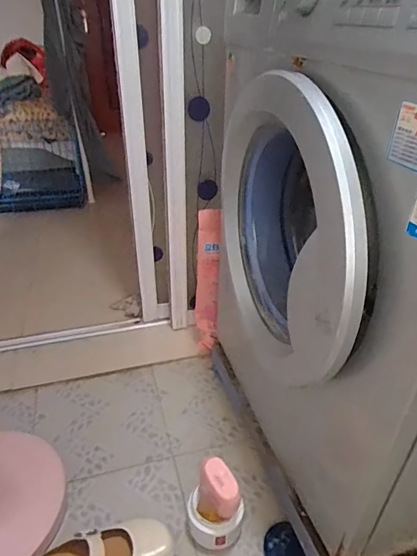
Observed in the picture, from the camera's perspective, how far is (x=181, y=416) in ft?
3.30

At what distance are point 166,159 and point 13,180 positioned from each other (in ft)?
4.11

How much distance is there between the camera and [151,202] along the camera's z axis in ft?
3.73

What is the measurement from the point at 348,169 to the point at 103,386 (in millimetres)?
874

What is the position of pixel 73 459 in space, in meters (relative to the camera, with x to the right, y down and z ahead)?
(-0.294, 0.394, 0.887)

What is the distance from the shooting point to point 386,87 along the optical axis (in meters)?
0.38

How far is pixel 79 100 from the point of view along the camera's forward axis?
2.01m

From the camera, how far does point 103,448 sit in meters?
0.93

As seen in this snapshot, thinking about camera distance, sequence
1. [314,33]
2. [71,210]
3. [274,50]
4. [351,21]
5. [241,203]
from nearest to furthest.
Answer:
[351,21], [314,33], [274,50], [241,203], [71,210]

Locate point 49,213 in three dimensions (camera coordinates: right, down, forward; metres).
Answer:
(-0.790, -0.319, 2.025)

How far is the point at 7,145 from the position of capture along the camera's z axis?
6.736ft

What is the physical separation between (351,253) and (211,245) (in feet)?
2.12

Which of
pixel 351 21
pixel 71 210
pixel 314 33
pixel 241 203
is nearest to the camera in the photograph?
pixel 351 21

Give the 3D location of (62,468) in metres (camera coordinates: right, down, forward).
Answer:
(-0.302, 0.394, 0.846)

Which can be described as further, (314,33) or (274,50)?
(274,50)

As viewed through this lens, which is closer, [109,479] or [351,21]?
[351,21]

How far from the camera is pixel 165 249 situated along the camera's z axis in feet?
3.86

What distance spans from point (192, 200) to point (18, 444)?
0.71 m

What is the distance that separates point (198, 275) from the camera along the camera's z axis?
109.1 cm

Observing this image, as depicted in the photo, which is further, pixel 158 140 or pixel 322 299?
pixel 158 140

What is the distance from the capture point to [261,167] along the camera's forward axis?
712 mm

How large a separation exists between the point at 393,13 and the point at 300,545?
806mm

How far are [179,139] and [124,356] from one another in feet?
2.14
